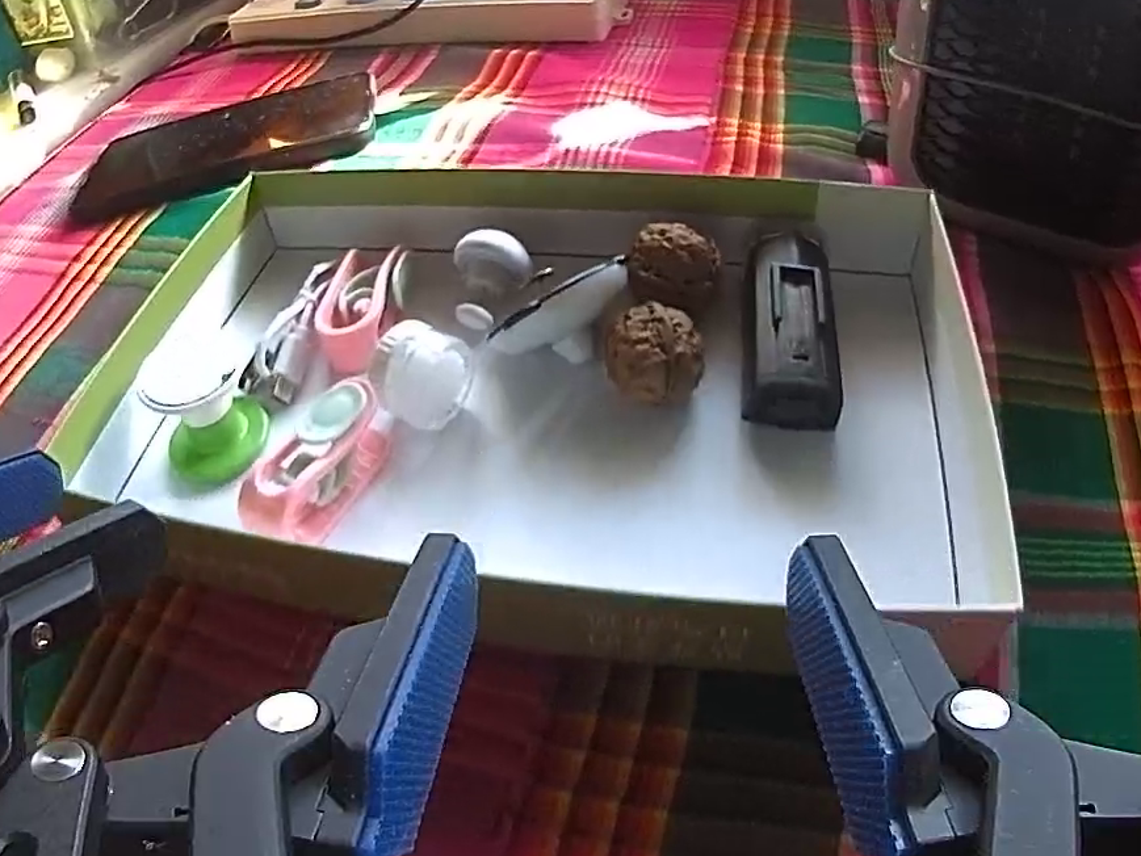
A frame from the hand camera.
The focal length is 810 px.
1 cm of clearance, enough for the walnut located at x=655, y=344?

no

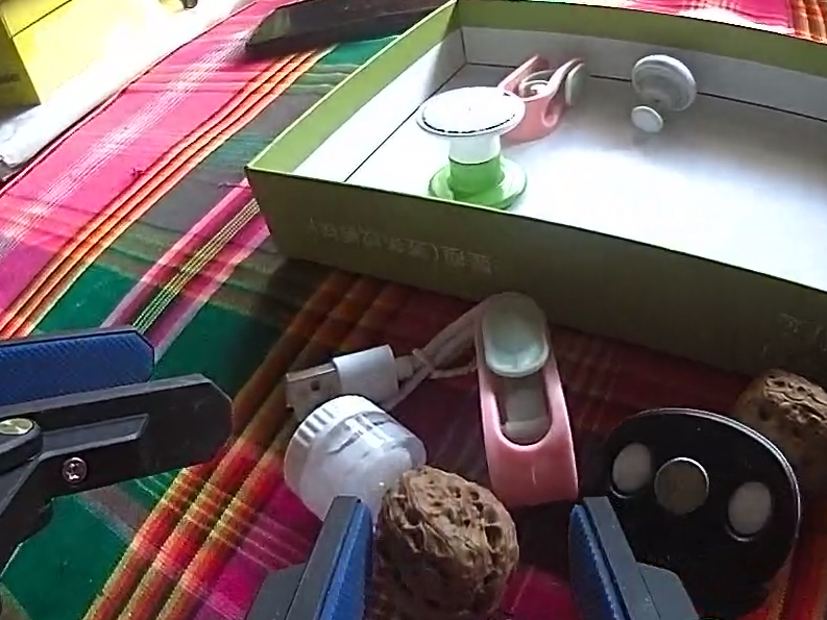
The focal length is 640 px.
4.4 cm of clearance, enough for the wrinkled brown walnut located at x=448, y=550?

yes

